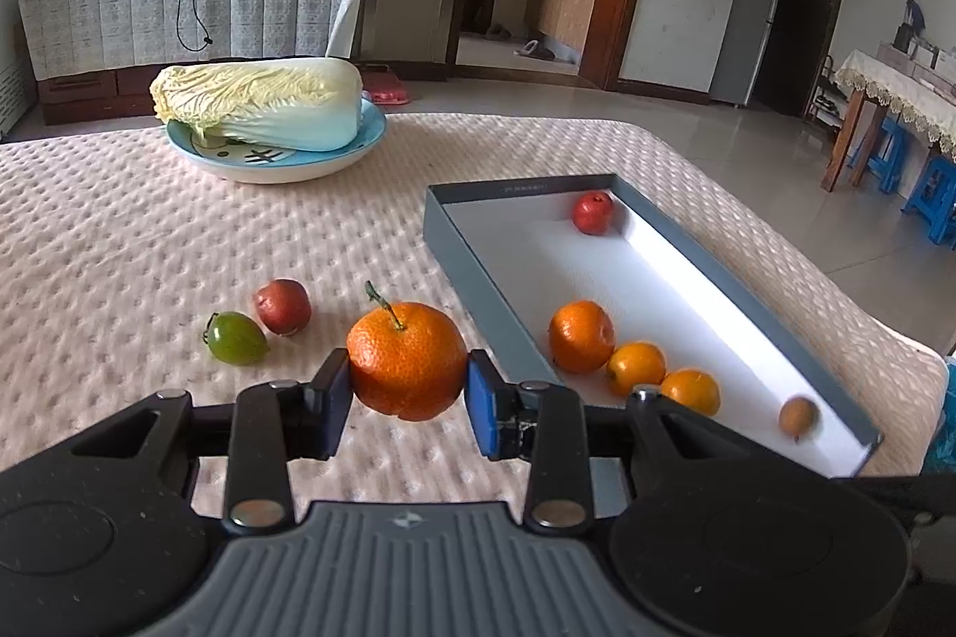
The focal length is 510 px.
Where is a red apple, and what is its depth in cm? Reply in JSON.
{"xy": [283, 308], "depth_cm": 26.2}
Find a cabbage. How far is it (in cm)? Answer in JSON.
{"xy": [295, 102], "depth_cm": 40.7}
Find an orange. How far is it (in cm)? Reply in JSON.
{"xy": [580, 330], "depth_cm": 25.1}
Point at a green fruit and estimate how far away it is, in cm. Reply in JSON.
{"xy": [234, 336], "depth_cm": 24.4}
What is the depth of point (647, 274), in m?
0.357
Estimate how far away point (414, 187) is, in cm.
43.0
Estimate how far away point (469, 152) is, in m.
0.504
